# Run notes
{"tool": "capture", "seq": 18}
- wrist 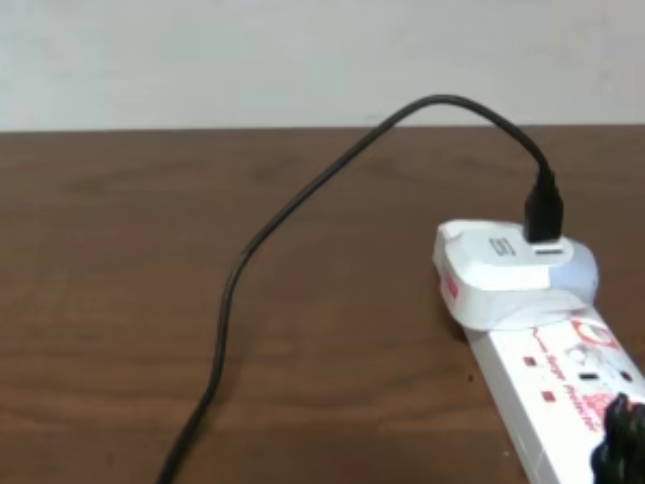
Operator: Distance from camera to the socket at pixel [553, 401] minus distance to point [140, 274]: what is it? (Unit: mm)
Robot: Approximately -112 millimeters.
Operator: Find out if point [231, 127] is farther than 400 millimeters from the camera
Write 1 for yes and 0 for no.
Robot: 1
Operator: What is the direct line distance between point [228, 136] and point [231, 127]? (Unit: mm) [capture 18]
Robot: Approximately 17 millimeters.
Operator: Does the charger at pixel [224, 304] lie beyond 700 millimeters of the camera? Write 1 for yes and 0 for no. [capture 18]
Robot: 0
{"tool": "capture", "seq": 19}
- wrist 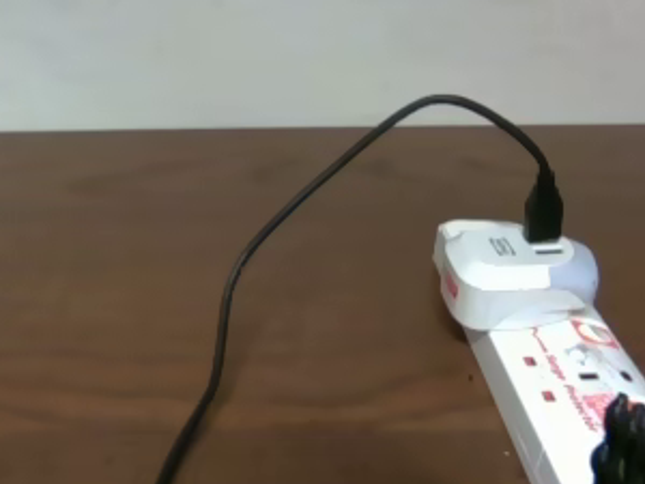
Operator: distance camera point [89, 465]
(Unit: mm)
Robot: Approximately 293 millimeters.
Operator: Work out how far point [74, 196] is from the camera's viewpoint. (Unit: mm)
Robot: Approximately 497 millimeters.
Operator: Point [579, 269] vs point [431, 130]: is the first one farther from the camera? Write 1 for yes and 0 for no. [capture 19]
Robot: 0
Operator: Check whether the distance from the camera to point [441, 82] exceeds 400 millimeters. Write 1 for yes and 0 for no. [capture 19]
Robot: 1
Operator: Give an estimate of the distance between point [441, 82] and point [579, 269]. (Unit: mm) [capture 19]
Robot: Approximately 301 millimeters.
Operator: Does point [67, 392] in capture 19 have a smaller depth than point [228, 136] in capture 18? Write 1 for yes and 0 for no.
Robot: 1
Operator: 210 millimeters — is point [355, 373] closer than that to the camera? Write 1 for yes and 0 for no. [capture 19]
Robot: 0
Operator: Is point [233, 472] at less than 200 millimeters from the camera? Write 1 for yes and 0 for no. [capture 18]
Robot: 0
